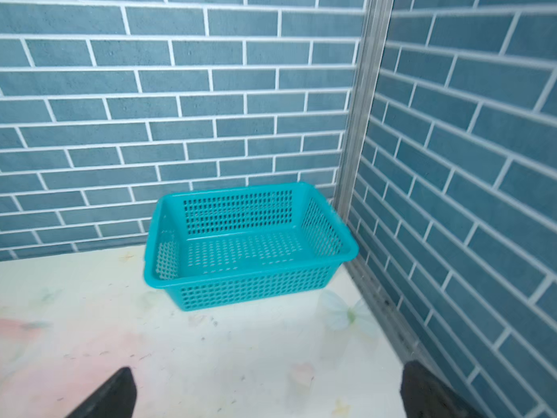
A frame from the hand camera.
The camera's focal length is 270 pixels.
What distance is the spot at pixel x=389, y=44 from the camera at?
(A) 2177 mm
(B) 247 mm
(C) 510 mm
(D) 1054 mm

(C)

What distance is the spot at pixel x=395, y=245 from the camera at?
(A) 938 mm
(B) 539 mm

(B)

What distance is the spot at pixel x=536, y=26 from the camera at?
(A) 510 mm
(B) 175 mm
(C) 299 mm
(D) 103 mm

(C)

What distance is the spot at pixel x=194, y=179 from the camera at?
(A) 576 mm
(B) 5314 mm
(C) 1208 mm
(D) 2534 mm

(A)

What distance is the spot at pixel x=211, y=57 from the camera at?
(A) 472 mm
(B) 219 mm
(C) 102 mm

(A)

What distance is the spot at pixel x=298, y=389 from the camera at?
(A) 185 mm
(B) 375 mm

(B)

